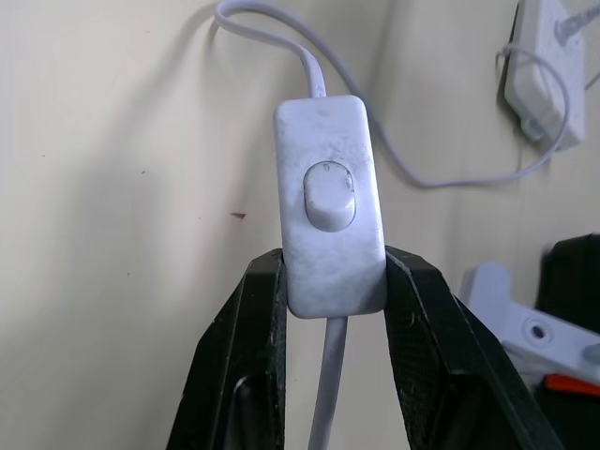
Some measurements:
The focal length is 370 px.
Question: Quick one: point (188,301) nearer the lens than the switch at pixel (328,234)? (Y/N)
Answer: N

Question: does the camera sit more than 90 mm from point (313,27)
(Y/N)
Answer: Y

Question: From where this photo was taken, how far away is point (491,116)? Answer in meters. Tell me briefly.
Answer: Seen from the camera, point (491,116) lies at a depth of 0.316 m.

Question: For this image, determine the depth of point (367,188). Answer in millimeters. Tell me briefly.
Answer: The camera is separated from point (367,188) by 87 mm.

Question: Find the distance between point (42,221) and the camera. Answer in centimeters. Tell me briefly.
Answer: Measured from the camera, point (42,221) is 13.2 cm away.

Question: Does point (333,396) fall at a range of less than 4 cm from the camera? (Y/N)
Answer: N

